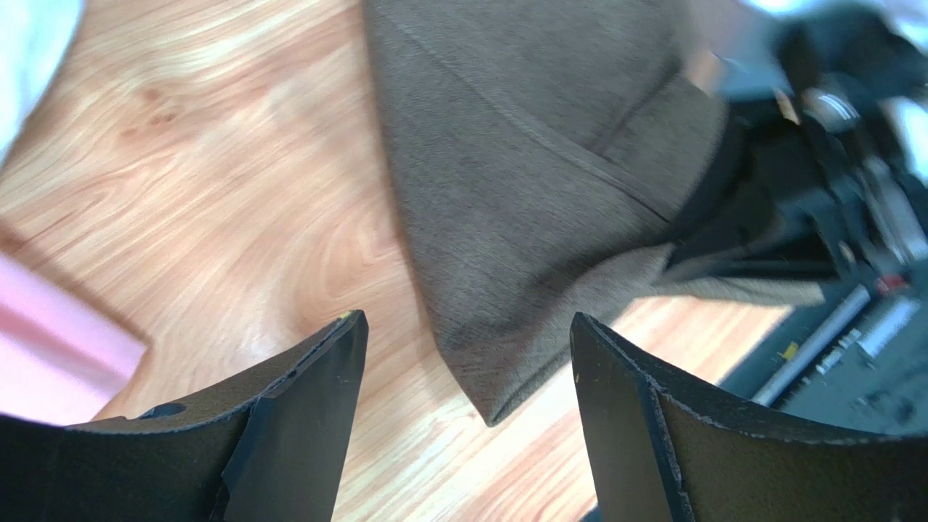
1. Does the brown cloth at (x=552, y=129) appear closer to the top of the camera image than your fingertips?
Yes.
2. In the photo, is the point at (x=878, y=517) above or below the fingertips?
Below.
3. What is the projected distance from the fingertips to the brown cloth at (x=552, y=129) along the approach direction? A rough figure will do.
0.13 meters.
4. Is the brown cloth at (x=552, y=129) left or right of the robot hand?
Right.
